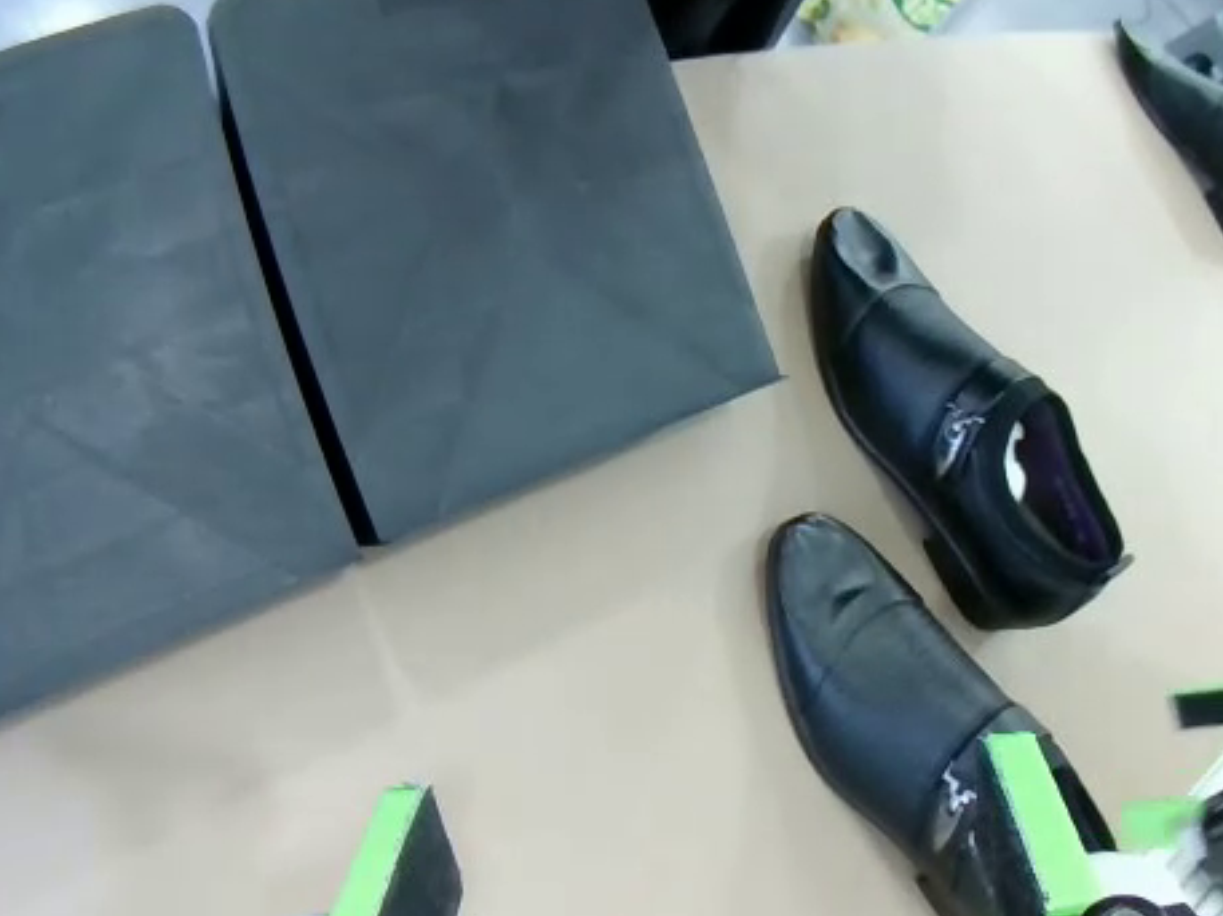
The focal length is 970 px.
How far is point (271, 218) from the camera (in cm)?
35.0
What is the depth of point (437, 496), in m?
0.39
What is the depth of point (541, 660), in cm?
45.0
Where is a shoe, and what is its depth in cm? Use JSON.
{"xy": [970, 429], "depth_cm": 50.1}
